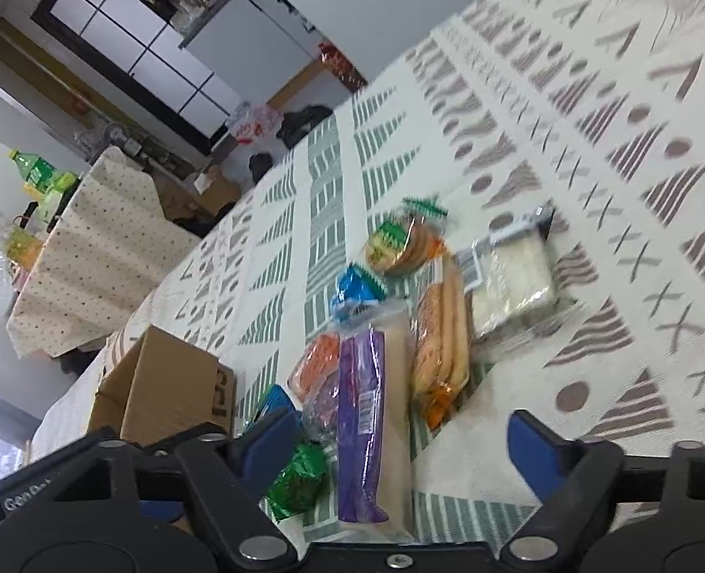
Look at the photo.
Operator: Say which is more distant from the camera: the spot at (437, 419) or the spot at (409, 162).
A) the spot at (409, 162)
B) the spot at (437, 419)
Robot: A
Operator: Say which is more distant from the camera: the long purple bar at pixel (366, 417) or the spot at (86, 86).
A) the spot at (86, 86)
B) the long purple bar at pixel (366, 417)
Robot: A
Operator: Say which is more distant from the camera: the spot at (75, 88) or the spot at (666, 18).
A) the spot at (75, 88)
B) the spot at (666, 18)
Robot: A
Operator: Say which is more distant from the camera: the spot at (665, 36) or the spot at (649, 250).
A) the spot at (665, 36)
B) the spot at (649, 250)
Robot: A
